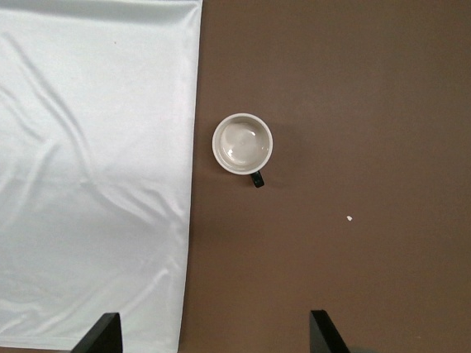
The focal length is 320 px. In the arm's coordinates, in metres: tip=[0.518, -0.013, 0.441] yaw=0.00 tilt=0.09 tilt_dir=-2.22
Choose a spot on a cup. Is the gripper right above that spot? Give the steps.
Cup: pixel (241, 142)
Going straight down, the gripper lands at: (242, 187)
Gap right in the picture ≈ 0.000 m
Gap up in the picture ≈ 0.083 m
Picture right, in the arm's axes = (cos(yaw), sin(yaw)) = (cos(0.00), sin(0.00)) = (1.000, 0.000)
Picture up, in the arm's axes = (-sin(yaw), cos(yaw)) = (0.000, 1.000)
Move = gap right × picture right + gap up × picture up = 0.000 × (1.000, 0.000) + 0.083 × (0.000, 1.000) = (0.000, 0.083) m
New position = tip + move = (0.518, -0.013) + (0.000, 0.083) = (0.518, 0.070) m
Distance to move = √(0.000² + 0.083²) = 0.083 m
Lined up (within 0.02 m)? 0.083 ≥ 0.02, so no
